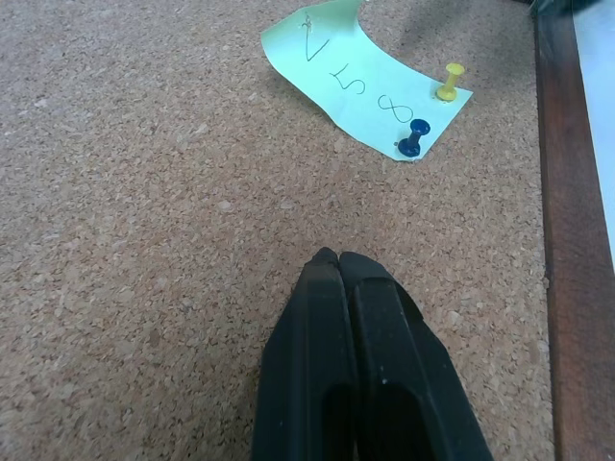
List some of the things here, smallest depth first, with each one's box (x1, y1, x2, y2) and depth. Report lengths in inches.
- blue push pin: [398, 119, 430, 158], 5.2 in
- yellow push pin: [436, 63, 465, 102], 5.8 in
- light green paper note: [261, 0, 472, 160], 5.9 in

